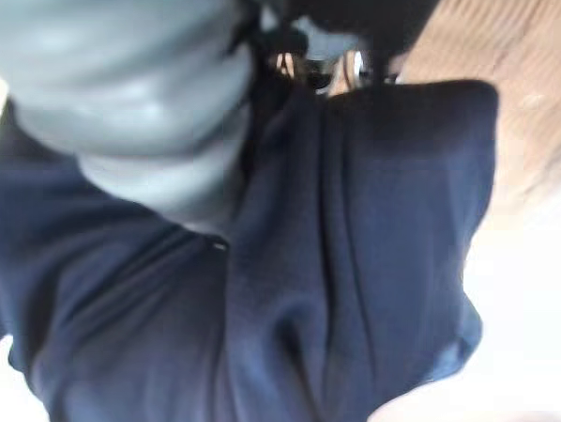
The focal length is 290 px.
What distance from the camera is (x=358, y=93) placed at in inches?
2.94

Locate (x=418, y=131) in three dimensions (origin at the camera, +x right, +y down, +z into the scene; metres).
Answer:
(0.031, -0.018, 0.070)

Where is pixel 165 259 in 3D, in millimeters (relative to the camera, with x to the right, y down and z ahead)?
(-32, 13, 80)

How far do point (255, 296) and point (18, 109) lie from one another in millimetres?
60

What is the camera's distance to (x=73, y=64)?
0.152 feet

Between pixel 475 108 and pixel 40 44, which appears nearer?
pixel 40 44

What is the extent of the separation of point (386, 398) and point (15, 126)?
4.70 inches

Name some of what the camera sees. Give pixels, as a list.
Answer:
- blue folds (358, 272)

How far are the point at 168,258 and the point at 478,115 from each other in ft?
0.280

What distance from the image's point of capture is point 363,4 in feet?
0.225

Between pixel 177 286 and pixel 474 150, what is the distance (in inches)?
3.20

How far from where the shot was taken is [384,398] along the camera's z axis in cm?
7.5

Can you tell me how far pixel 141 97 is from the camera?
0.052 m

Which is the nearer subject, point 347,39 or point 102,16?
point 102,16

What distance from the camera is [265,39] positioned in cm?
6.7

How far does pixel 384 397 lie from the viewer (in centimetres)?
7.5

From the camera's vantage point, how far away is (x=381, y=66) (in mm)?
87

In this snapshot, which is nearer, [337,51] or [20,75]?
[20,75]
